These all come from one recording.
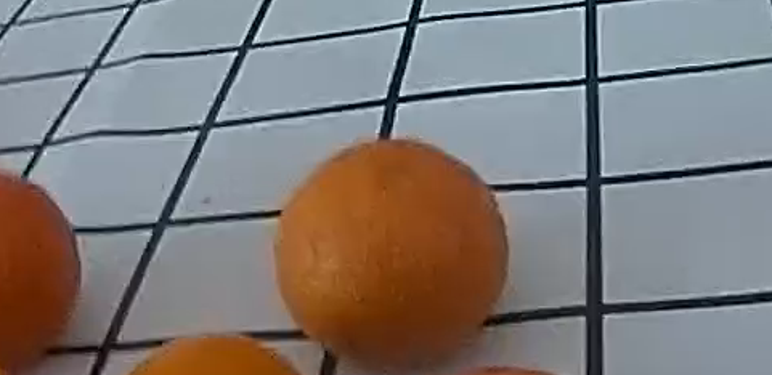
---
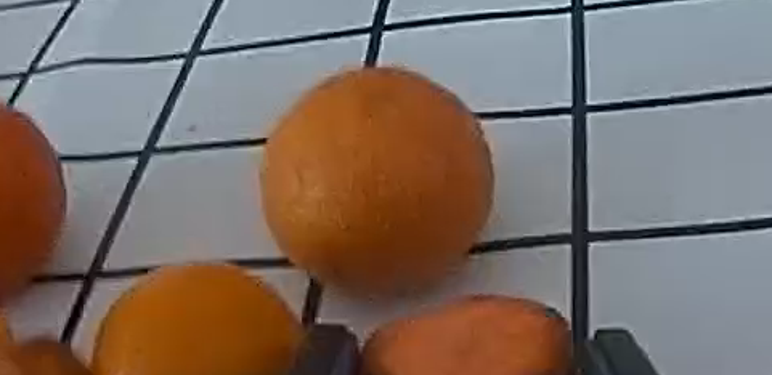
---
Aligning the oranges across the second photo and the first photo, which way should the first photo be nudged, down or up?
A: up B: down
A
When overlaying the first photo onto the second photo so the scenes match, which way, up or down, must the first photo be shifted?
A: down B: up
B
